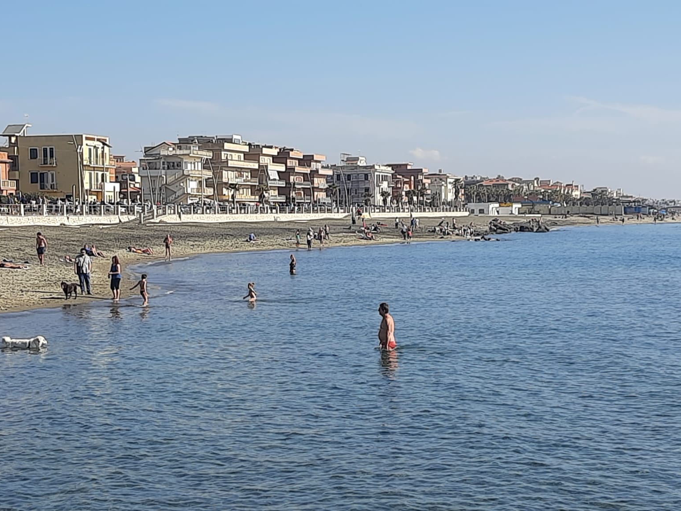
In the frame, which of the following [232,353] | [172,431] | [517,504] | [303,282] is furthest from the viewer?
[303,282]

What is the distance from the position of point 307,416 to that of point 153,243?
1713 inches

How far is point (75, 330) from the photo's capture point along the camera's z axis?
23.9 metres

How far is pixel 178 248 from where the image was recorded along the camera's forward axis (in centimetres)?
5795

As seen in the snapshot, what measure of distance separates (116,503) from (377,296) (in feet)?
83.5

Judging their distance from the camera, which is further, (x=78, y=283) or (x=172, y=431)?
(x=78, y=283)

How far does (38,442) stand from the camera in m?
13.5

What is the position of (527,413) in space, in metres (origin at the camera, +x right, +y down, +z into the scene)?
(3.19, 2.70, 15.82)

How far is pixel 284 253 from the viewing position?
207 ft

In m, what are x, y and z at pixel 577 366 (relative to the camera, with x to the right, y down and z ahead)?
(5.25, 2.46, 20.44)

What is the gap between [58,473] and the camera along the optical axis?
479 inches

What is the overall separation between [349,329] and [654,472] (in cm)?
1417

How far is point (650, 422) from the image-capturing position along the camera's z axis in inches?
603

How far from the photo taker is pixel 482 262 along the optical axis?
59.6 metres

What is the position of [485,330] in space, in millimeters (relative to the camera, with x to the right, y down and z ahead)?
(4143, 2148, 26311)

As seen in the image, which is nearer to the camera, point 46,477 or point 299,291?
point 46,477

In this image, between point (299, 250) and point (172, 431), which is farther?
point (299, 250)

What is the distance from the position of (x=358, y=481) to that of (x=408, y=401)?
4.65 metres

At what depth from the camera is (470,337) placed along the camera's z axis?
24.9m

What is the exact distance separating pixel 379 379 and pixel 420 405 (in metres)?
2.33

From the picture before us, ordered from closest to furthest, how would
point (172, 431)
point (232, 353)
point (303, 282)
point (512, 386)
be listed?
point (172, 431)
point (512, 386)
point (232, 353)
point (303, 282)

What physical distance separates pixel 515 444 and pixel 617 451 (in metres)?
1.47

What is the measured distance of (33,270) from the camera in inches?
1429
